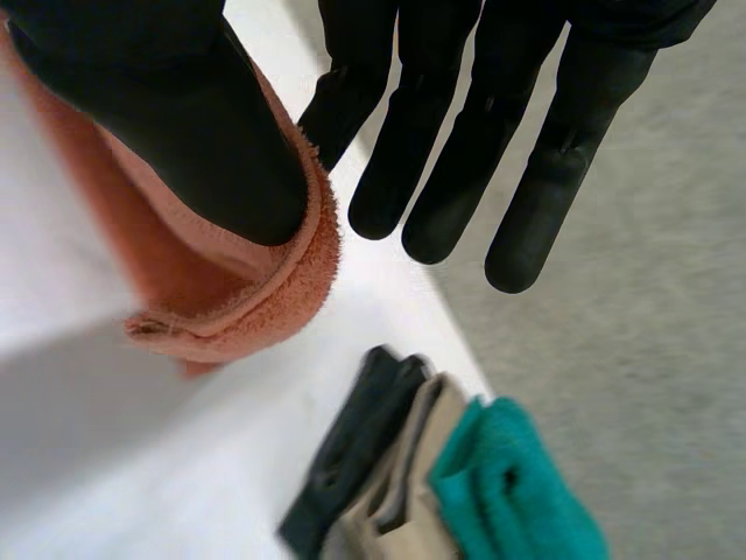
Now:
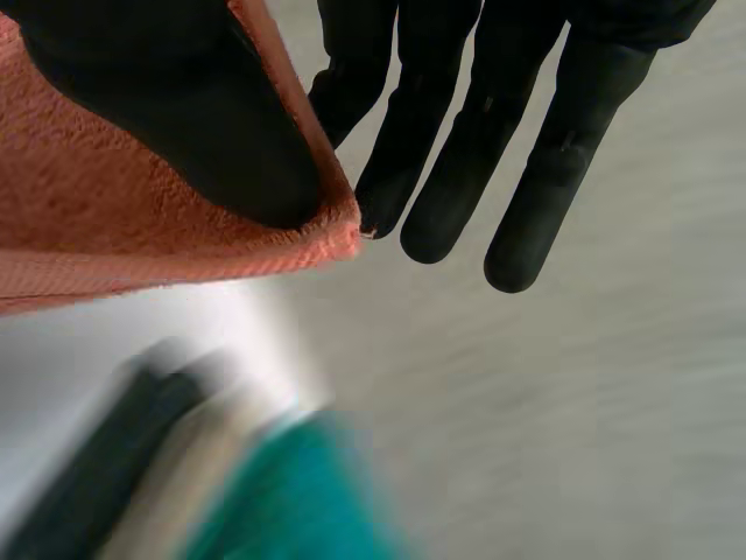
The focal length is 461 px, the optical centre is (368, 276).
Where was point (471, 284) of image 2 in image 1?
[635, 292]
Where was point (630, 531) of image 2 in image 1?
out of view
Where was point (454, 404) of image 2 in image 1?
[625, 407]
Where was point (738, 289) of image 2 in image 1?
out of view
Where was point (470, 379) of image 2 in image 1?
[640, 383]
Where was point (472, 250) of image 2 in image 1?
[634, 261]
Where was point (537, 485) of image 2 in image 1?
[728, 495]
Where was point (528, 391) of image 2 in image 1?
[706, 396]
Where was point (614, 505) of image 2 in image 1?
out of view
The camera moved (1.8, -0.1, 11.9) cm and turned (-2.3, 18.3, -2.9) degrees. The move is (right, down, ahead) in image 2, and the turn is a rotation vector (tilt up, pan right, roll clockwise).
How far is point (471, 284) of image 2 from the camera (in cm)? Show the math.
In image 1: (635, 292)
Lens distortion: small
Without the rotation = (635, 292) rotated by (2.3, -18.3, 2.9) degrees = (463, 281)
Shift in x = 463 − 471 = -8 px, too small to triangulate
Depth by eye ≈ 59.2 cm
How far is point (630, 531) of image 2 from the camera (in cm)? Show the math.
In image 1: out of view, so can't triangulate
Depth by eye ≈ 63.3 cm
